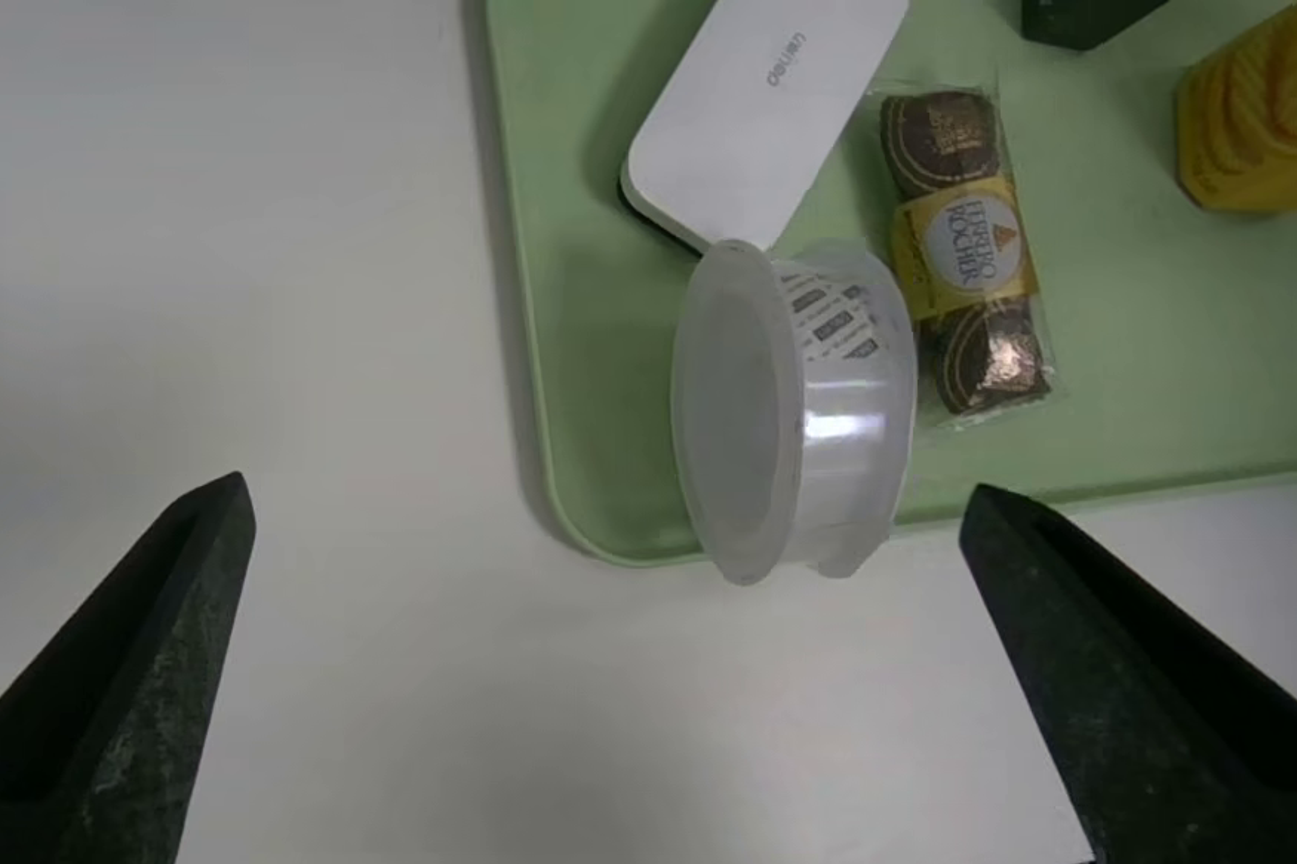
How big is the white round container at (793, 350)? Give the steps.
Actual size ~ 8.7 cm
Edge pixels: (789, 560), (798, 258)
Apparent size = sqrt((798 - 789)**2 + (560 - 258)**2) = 302 px
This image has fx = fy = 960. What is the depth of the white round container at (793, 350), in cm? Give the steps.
Distance from the camera = focal length * actual size / apparent size = 960 * 8.7 / 302 = 27.7 cm
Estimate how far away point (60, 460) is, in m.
0.316
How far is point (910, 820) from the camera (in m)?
0.367
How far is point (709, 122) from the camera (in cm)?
32.5
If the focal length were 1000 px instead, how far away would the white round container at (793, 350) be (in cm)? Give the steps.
Distance from the camera = focal length * actual size / apparent size = 1000 * 8.7 / 302 = 28.8 cm
